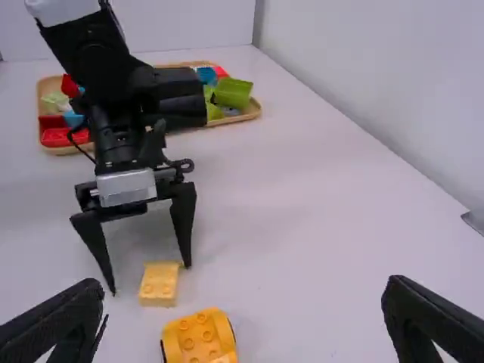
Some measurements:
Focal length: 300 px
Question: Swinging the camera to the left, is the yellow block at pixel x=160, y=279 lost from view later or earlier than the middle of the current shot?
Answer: Later.

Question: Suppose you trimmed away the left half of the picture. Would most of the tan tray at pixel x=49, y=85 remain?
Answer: No.

